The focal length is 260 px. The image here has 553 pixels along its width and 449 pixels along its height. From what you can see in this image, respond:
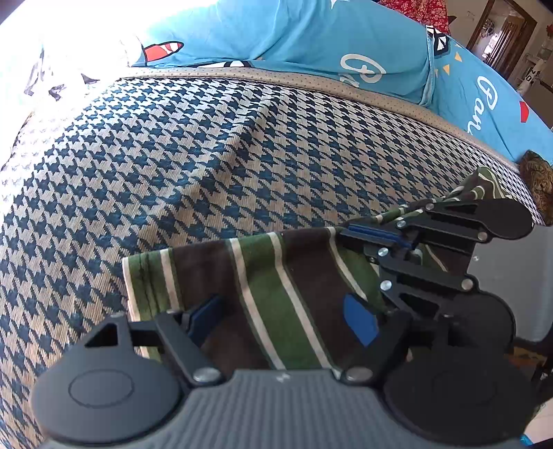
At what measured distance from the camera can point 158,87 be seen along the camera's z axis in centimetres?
27.4

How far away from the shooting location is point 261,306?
0.531 ft

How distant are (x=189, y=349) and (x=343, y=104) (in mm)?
371

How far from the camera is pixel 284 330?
156mm

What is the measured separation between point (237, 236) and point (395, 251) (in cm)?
11.5

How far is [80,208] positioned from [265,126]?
8.13 inches

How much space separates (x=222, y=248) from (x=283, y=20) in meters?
0.35

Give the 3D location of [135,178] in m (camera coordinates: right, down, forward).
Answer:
(-0.131, -0.053, 0.198)

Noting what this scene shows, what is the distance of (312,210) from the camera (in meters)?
0.22

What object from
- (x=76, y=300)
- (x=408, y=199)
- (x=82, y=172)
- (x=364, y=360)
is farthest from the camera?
(x=408, y=199)

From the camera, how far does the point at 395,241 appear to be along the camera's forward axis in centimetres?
16.5

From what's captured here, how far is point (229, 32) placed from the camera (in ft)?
0.96

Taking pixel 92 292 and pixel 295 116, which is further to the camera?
pixel 295 116

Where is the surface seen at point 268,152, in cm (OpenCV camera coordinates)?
(-1.4, -8.6, 24.8)

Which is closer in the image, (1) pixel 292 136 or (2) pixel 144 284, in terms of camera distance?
(2) pixel 144 284

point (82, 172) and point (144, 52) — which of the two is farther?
point (144, 52)

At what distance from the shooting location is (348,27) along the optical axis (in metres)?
0.29

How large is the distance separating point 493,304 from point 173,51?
477mm

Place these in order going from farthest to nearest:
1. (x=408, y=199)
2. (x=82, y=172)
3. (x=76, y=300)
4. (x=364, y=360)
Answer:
1. (x=408, y=199)
2. (x=82, y=172)
3. (x=76, y=300)
4. (x=364, y=360)

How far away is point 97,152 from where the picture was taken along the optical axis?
19.8 centimetres

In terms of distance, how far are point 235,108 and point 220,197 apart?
135 millimetres

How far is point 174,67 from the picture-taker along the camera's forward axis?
0.978 ft

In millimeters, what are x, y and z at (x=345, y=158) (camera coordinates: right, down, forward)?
(70, -89, 270)
